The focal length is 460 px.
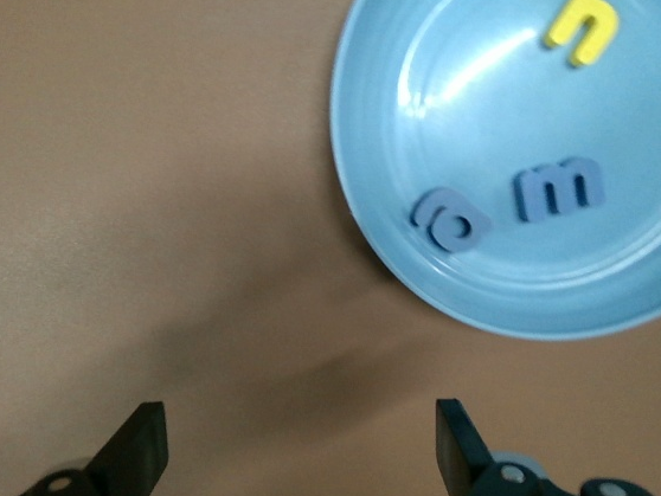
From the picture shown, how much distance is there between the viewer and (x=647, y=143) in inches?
8.06

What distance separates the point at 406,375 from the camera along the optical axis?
0.775 ft

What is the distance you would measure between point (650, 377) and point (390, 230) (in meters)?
0.160

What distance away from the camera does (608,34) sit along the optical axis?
0.625 feet

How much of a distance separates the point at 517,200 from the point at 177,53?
0.169m

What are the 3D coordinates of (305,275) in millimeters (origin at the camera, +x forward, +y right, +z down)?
(225, -12, 13)

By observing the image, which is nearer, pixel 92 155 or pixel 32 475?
pixel 92 155

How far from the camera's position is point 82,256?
224mm

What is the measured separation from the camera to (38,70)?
20.6cm

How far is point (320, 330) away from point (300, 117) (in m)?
0.104

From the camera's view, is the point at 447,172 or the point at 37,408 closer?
the point at 447,172

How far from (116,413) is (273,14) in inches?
8.44

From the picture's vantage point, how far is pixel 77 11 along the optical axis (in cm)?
20.0

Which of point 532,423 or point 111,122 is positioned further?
point 532,423

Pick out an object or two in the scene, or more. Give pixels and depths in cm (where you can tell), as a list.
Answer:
- blue-grey ring-shaped letter (449, 219)
- blue plate (377, 210): 20.2 cm

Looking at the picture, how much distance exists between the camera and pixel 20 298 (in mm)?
229

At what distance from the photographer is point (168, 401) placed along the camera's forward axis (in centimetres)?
24.1

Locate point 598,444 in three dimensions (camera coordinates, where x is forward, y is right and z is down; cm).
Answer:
(24.4, 14.3, 10.5)
